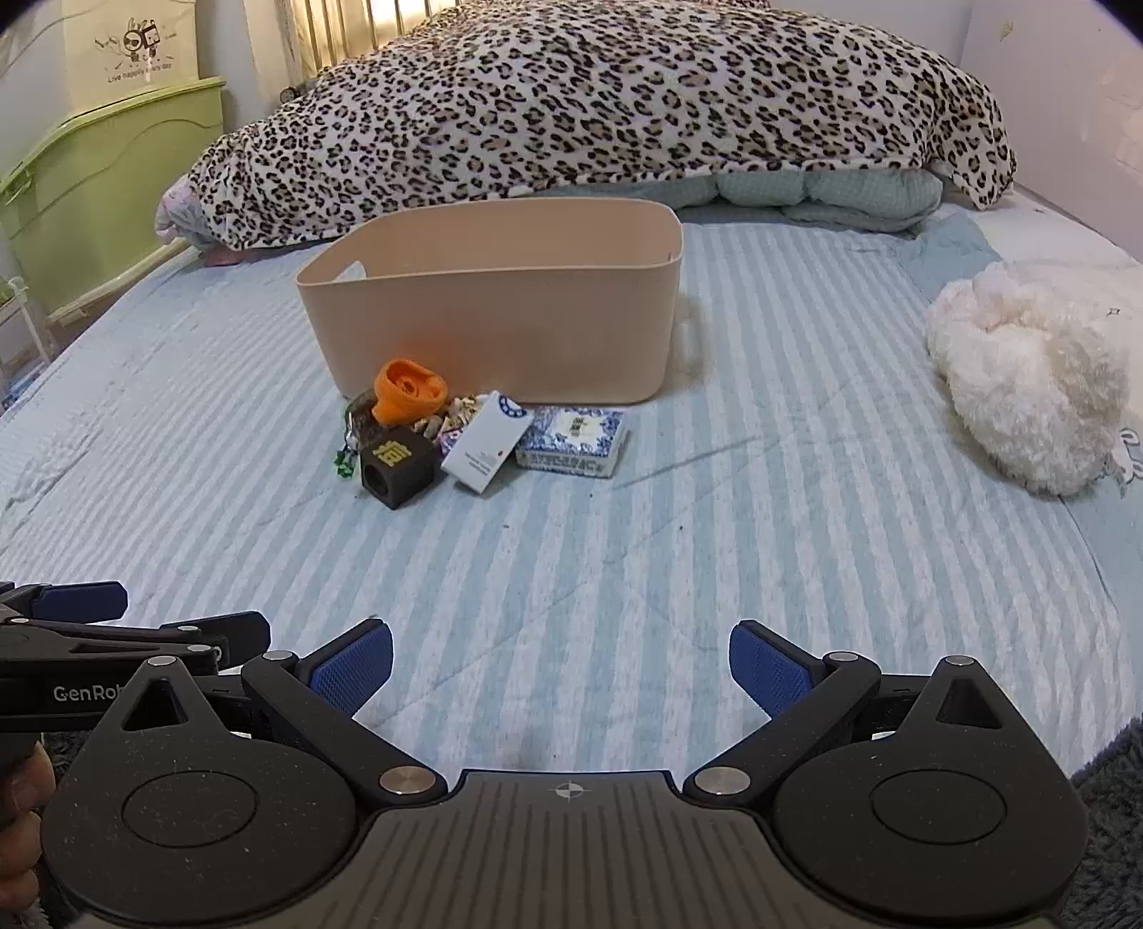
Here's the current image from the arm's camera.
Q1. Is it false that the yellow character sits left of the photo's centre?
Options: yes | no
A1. no

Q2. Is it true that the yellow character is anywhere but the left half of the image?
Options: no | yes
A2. no

